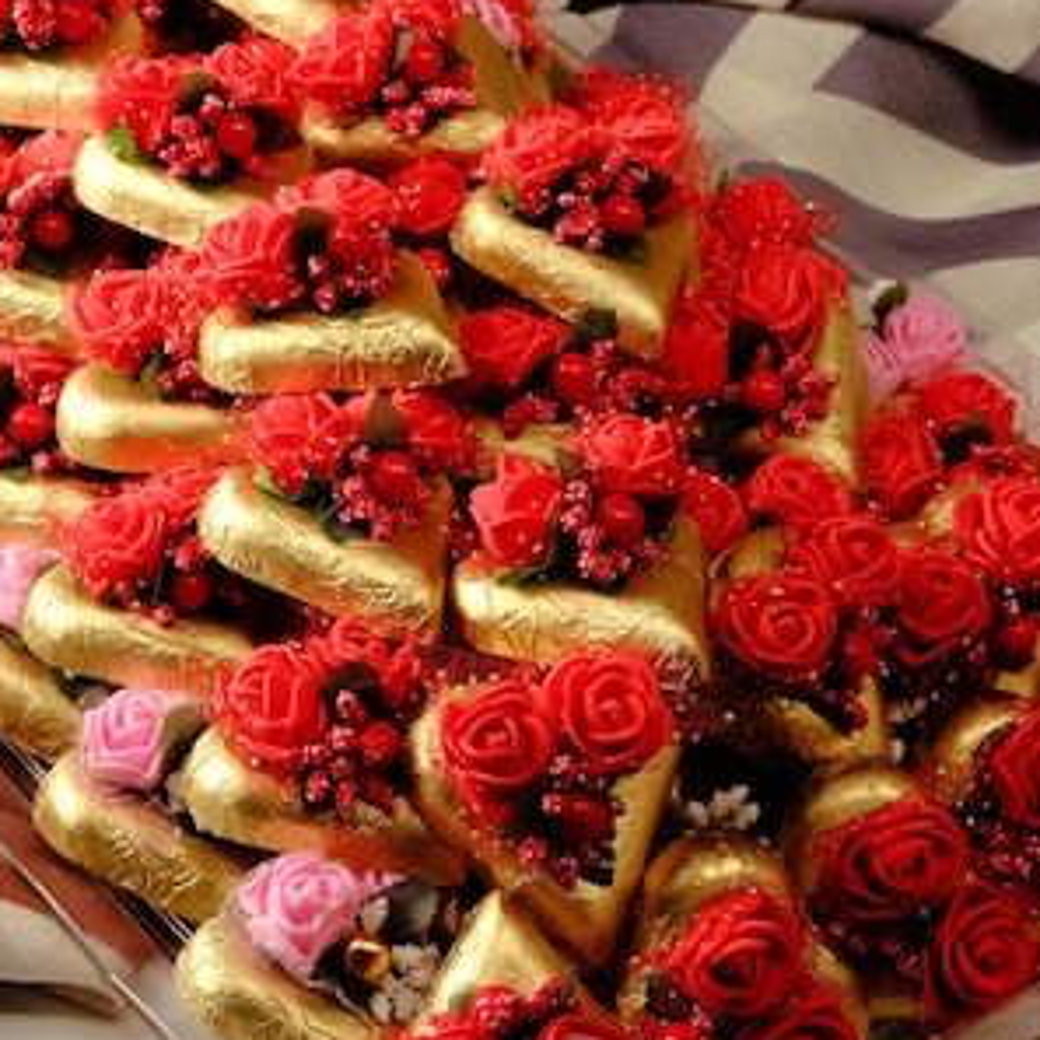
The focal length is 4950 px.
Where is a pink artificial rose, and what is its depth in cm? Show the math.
Location: (302, 908)
Edge pixels: (250, 929), (390, 873)
Span in pixels = √((390 - 250)² + (929 - 873)²) = 151 px
Actual span ≈ 2.1 cm
Depth = focal length × actual span / span in pixels = 4950 × 2.1 / 151 = 68.8 cm
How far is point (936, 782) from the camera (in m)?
0.718
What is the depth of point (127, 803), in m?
0.713
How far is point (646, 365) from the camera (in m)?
0.751
